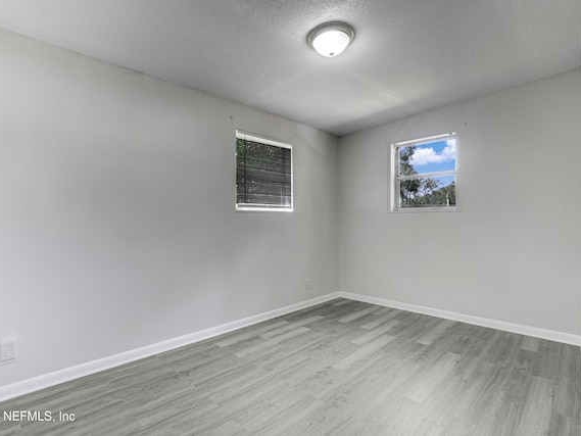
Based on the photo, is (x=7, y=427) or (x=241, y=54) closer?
(x=7, y=427)

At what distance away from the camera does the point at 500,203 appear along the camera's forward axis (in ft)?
10.8

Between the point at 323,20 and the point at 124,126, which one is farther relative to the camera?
the point at 124,126

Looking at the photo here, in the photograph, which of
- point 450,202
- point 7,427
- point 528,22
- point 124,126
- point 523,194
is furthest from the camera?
point 450,202

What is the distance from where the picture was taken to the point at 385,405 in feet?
6.60

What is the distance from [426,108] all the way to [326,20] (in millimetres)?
2200

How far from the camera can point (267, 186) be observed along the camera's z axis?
390cm

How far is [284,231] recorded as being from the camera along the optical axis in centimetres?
405

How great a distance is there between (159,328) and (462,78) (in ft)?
12.3

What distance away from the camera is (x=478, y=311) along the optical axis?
11.4 ft

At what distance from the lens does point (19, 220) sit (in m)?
2.18

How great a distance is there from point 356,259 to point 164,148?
309cm

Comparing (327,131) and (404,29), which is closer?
(404,29)

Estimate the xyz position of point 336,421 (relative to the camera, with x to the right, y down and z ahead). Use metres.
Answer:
(0.28, 1.23, 1.85)

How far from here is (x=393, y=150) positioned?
4.27 m

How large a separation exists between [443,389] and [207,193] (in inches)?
105

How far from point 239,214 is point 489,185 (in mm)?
2810

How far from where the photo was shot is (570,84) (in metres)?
2.92

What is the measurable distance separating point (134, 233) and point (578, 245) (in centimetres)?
409

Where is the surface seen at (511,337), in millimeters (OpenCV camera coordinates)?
(2217, 1201, 3084)

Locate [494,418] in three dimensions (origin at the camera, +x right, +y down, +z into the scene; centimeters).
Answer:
(125, 122, 187)

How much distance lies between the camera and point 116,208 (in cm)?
262

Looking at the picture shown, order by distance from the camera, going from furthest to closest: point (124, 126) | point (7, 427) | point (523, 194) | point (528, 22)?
point (523, 194) → point (124, 126) → point (528, 22) → point (7, 427)
